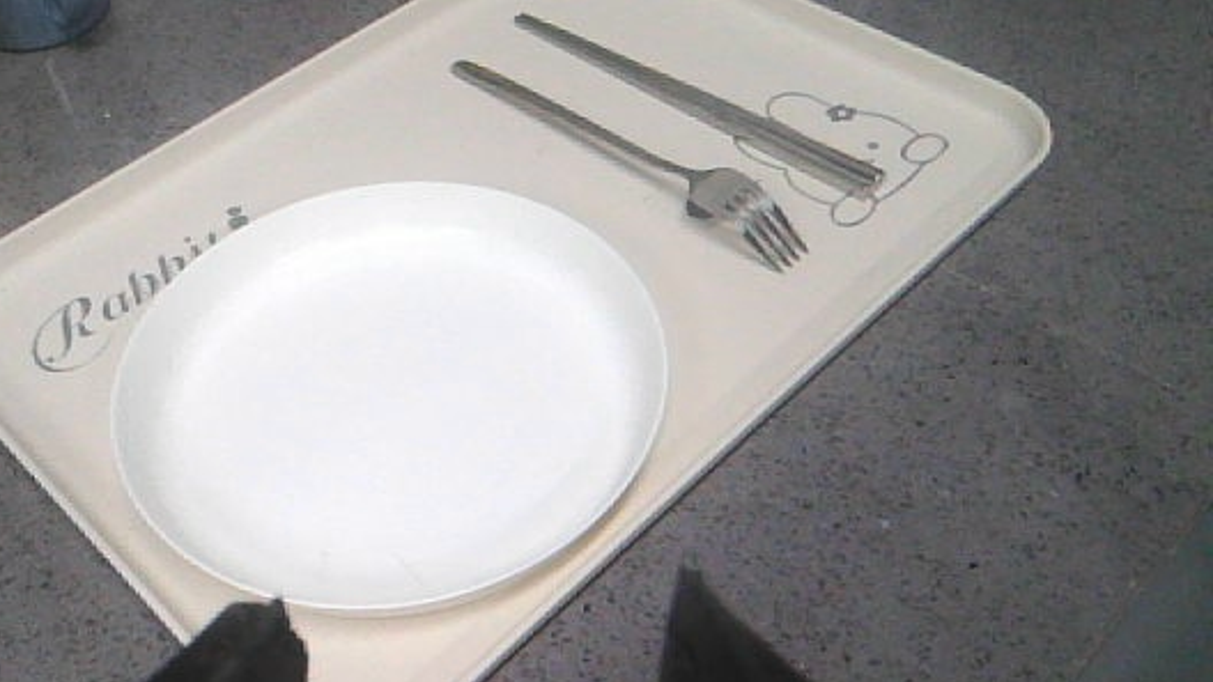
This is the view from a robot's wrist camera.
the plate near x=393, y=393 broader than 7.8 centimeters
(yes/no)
Yes
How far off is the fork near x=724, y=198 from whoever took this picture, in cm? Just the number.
43.7
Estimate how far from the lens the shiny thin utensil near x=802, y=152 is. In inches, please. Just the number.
17.9
